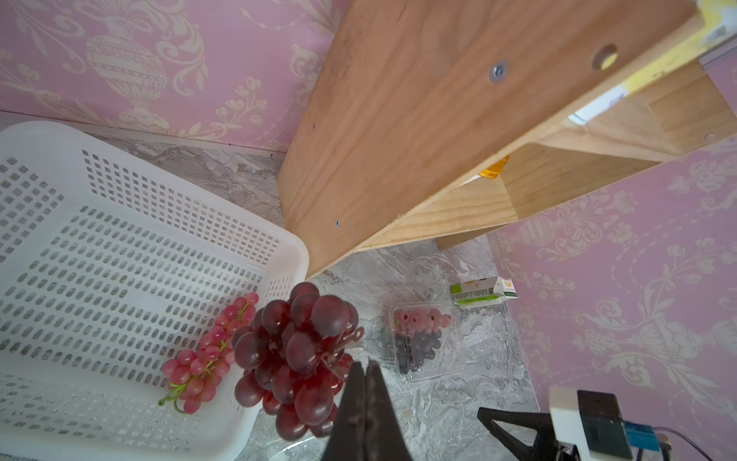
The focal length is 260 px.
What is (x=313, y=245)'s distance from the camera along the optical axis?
1.244 feet

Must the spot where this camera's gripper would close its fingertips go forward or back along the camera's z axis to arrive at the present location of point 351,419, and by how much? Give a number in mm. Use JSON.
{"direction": "back", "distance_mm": 28}

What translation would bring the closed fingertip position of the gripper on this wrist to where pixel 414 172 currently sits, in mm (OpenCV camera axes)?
(37, -89, 99)

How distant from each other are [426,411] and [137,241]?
57.4cm

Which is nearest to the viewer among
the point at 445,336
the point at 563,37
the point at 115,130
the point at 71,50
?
the point at 563,37

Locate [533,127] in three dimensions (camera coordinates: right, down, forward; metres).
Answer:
(0.082, -0.045, 0.125)

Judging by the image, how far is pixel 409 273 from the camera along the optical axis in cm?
60.9

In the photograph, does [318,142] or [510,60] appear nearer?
[510,60]

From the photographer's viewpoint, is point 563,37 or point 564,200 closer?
point 563,37

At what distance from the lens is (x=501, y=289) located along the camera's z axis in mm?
534

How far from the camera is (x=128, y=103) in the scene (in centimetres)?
39.0

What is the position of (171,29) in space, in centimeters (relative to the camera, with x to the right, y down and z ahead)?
(-23.6, -22.4, 31.3)

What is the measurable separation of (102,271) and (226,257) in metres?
0.147

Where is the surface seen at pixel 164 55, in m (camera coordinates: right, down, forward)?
(-0.264, -0.210, 0.338)

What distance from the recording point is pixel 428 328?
50.9 cm

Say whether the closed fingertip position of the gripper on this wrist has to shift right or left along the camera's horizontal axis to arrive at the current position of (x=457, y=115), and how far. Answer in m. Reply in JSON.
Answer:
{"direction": "right", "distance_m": 0.056}

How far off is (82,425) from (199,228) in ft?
0.741

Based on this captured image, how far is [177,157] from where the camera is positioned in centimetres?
43.9

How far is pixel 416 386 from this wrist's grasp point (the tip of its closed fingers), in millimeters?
508

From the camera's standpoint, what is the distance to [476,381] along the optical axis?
0.600 meters

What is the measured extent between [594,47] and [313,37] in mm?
346

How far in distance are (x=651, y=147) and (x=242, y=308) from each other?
52.3 cm

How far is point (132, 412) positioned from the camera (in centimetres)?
29.1

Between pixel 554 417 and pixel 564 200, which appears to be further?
pixel 564 200

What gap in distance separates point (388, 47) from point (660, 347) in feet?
2.579

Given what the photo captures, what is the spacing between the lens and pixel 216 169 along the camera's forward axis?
466 mm

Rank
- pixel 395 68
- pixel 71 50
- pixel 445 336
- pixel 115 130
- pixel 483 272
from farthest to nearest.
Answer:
1. pixel 483 272
2. pixel 445 336
3. pixel 115 130
4. pixel 71 50
5. pixel 395 68
